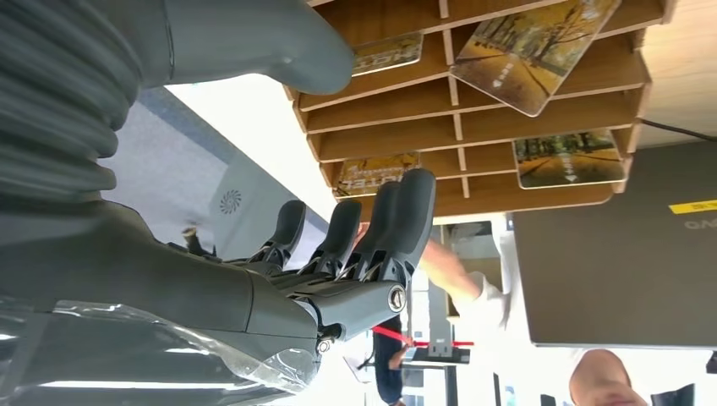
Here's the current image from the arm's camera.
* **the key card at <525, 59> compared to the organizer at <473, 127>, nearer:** the key card
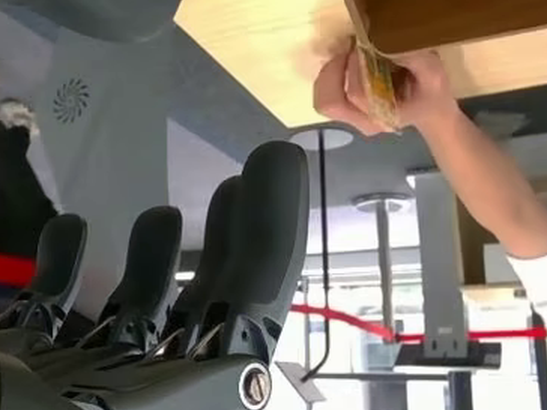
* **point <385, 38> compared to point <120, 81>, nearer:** point <385, 38>
